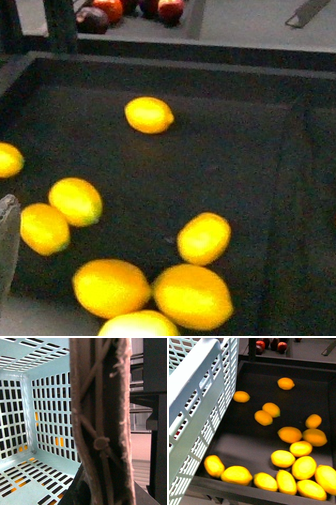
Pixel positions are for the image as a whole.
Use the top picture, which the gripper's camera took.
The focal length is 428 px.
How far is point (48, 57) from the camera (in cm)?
92.4
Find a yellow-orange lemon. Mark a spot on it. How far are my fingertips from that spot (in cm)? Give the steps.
Where the fingertips would meet: pixel (193, 214), depth ≈ 10.0 cm
Yellow-orange lemon: pixel (148, 115), depth ≈ 79.1 cm
Forward = object depth - fingertip depth = 79.1 - 10.0 = 69.1 cm
Right of the fingertips ≈ -3.0 cm
Down from the fingertips ≈ -2.9 cm
Distance = √(forward² + right² + down²) = √(69.1² + (-3.0)² + (-2.9)²) = 69.2 cm
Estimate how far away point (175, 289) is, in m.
0.48
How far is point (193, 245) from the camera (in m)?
0.55
